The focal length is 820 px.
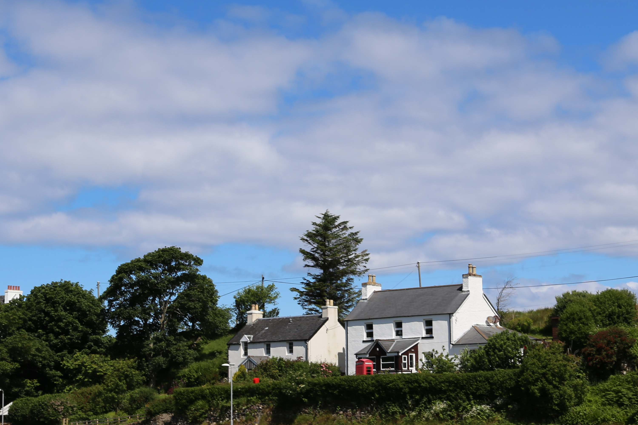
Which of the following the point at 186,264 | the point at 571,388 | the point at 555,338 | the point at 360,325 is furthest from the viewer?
the point at 186,264

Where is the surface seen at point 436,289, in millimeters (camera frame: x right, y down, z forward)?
(8661, 5627, 59876)

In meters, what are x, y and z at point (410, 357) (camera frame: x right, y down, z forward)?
(6.29, 9.77, 55.87)

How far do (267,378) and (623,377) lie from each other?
23.7 metres

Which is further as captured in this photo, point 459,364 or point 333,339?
point 333,339

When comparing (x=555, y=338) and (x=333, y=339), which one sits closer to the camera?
(x=555, y=338)

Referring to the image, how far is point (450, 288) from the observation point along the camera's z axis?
59.1 metres

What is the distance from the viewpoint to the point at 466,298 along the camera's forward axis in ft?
186

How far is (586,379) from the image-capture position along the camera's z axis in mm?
43477

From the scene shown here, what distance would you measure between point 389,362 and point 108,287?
26106 mm

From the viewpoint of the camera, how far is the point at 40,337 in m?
68.6

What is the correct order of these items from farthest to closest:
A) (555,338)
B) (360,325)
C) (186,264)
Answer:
(186,264), (360,325), (555,338)

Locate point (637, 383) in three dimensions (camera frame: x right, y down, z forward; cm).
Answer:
(1654, 890, 4188)

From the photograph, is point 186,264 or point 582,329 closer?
point 582,329

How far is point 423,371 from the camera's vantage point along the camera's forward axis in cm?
4902

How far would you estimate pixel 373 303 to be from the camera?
203ft

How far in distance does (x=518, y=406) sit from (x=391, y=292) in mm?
19605

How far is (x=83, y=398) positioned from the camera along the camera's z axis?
204 ft

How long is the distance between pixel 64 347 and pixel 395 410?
1278 inches

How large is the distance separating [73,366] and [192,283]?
11.1m

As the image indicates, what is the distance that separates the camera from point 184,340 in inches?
2727

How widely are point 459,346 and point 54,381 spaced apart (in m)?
32.0

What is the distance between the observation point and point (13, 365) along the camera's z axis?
205ft
